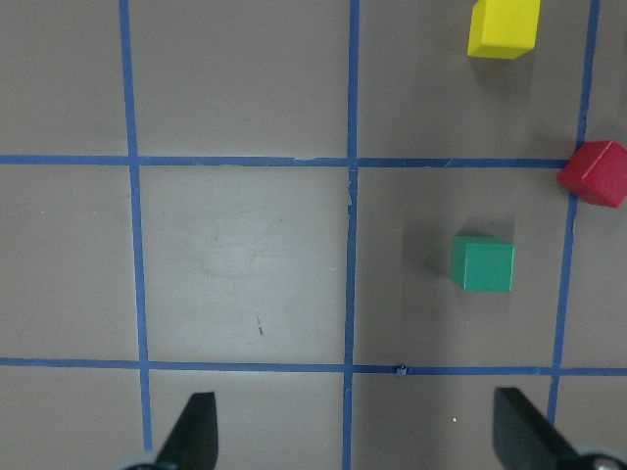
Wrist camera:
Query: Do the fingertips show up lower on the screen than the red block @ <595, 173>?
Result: Yes.
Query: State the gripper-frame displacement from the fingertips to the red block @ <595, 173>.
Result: Right 0.260 meters, then up 0.089 meters, then forward 0.291 meters.
